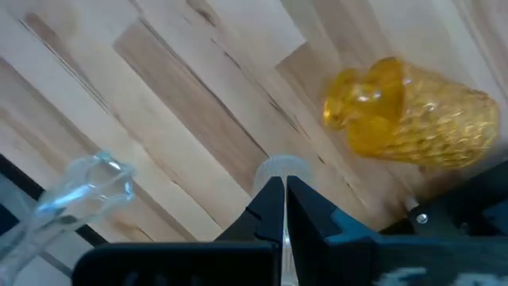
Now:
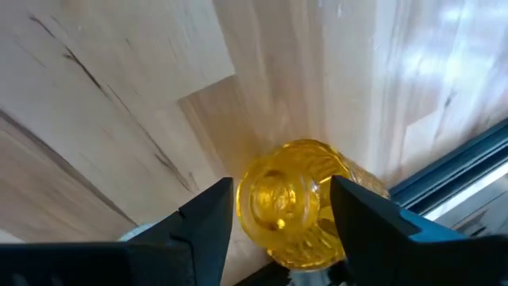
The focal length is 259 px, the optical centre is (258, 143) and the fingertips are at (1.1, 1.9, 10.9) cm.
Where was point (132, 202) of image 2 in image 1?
[264, 139]
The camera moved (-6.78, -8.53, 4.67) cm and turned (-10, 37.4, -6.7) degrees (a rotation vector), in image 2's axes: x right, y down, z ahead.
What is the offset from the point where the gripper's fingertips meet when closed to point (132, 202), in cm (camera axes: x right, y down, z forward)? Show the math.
In image 1: (264, 139)
Lens distortion: small
Without the rotation = (264, 139) rotated by (10, -37.4, 6.7) degrees = (71, 74)
Disparity in y = 74 - 202 = -128 px
Pixels from centre = 74 - 143 = -69 px
Depth = (focal length · move down - pixels from centre · move ahead) / disparity = (259 · (-8.53) - (-69) · 4.67) / (-128) = (-2209.27 - (-322.23)) / (-128) = -1887.04 / (-128) = 14.7 cm
Right of the camera = (x - centre x) · depth / focal length = (132 - 258) · 14.7 / 259 = -7.2 cm
Down from the camera = (y - centre y) · depth / focal length = (202 - 143) · 14.7 / 259 = 3.3 cm
From the fingertips = (right, down, depth) - fingertips = (-7.2, 3.3, 14.7) - (1.1, 1.9, 10.9) = (-8.3, 1.4, 3.8) cm
Between the fingers? no
